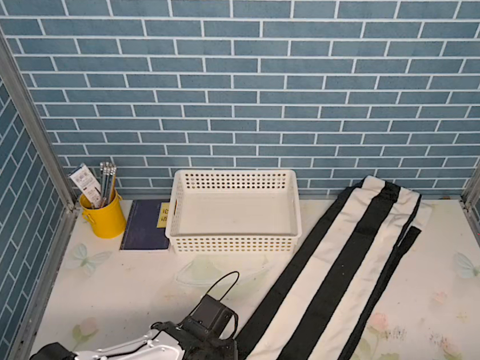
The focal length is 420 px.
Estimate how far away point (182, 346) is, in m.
0.640
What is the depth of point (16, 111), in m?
1.004
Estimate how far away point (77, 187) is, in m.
1.058
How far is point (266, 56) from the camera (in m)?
0.940
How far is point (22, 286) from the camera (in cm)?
103.2
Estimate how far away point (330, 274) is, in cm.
104.8
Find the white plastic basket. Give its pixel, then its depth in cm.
(212, 210), 120.0 cm
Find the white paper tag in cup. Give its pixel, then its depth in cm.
(86, 180), 105.8 cm
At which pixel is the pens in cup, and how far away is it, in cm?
(107, 170), 104.4 cm
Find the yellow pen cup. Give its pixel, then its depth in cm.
(108, 220), 108.4 cm
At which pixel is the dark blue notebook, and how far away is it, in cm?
(143, 231), 113.2 cm
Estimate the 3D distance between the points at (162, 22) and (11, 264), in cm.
64.2
